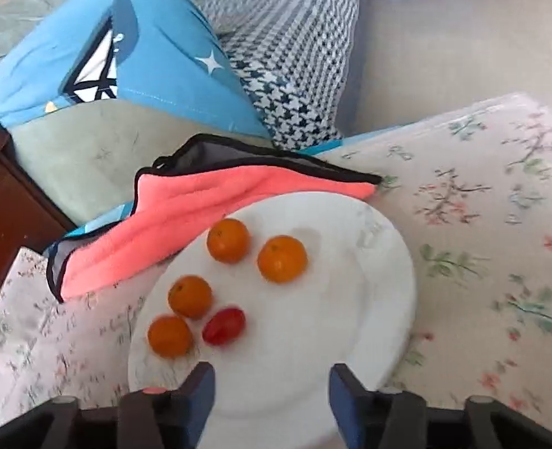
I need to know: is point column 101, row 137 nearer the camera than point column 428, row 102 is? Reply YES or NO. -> YES
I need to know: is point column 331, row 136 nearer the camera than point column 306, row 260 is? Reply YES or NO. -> NO
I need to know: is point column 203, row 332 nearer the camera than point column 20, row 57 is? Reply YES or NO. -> YES
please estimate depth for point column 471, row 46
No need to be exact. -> Approx. 1051 millimetres
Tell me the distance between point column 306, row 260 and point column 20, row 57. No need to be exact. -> Approx. 380 millimetres
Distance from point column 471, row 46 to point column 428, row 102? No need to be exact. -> Approx. 327 millimetres
